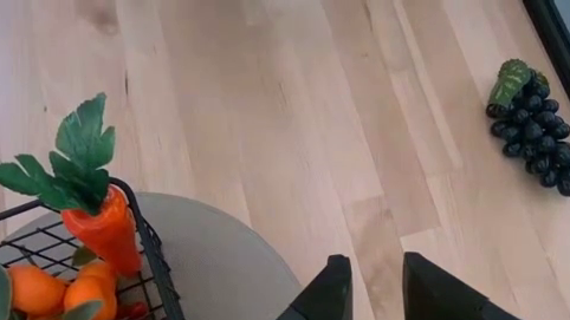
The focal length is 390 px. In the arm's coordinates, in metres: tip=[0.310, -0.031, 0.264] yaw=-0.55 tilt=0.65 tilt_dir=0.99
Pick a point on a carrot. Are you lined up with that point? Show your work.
Carrot: at (104, 230)
Going straight down, the gripper lands at: (335, 313)
Offset right in the picture ≈ -0.159 m
Offset up in the picture ≈ 0.049 m
Picture right, in the arm's axes = (cos(yaw), sin(yaw)) = (cos(-0.55), sin(-0.55)) = (0.853, -0.523)
Picture up, in the arm's axes = (-sin(yaw), cos(yaw)) = (0.523, 0.853)
Move = offset right * picture right + offset up * picture up = -0.159 * (0.853, -0.523) + 0.049 * (0.523, 0.853) = (-0.110, 0.125) m
Target = tip + move = (0.310, -0.031) + (-0.110, 0.125) = (0.200, 0.094) m
Length of the move = sqrt((-0.110)^2 + 0.125^2) = 0.167 m
Lined up (within 0.02 m)? 0.167 >= 0.02, so no
